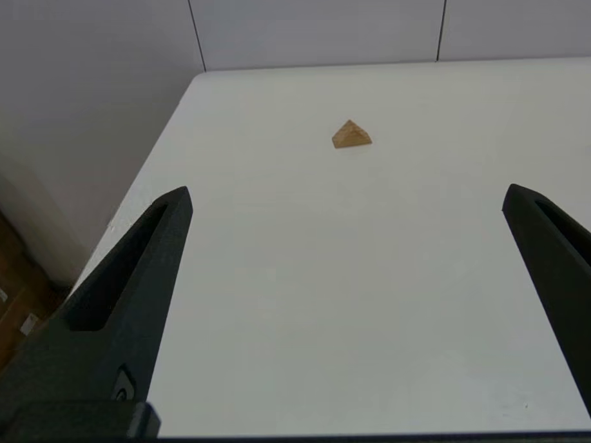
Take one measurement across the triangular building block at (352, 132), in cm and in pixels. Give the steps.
Real size ≈ 4.0 cm
Edges: (333, 135), (364, 131)
Size in the image = sqrt((364 - 333)^2 + (135 - 131)^2) = 31 px
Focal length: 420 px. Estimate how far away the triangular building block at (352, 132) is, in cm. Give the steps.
Distance from the camera = focal length * real size / size in the image = 420 * 4.0 / 31 = 54.2 cm
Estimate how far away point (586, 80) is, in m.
0.633
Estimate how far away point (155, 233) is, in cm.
10.0
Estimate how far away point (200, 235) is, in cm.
41.7
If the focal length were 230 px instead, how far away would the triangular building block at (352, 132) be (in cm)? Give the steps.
Distance from the camera = focal length * real size / size in the image = 230 * 4.0 / 31 = 29.7 cm
